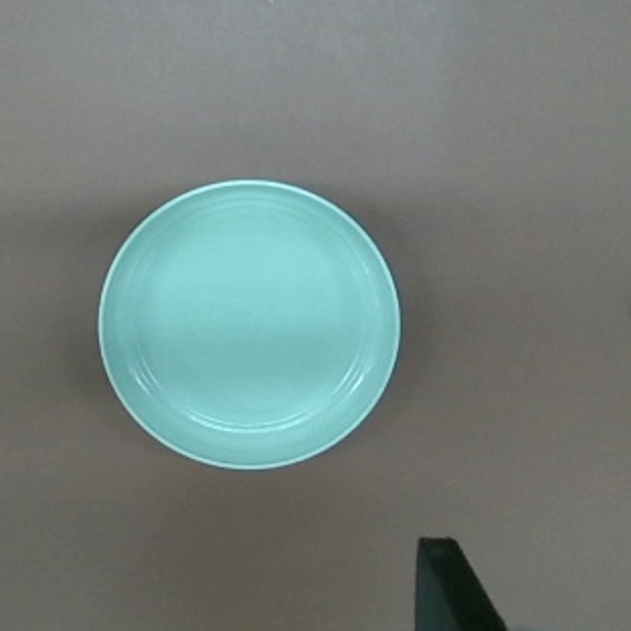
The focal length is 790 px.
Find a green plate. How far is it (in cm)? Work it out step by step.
Position in the image: (251, 316)
Endpoints: (100, 324), (399, 324)
Apparent size = 399 − 100 = 299 px
Real size ≈ 19.7 cm
Distance from the camera = focal length × real size / apparent size = 790 × 19.7 / 299 = 52.1 cm
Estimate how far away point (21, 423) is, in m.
0.557
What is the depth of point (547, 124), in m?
0.510
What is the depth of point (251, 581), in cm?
58.2
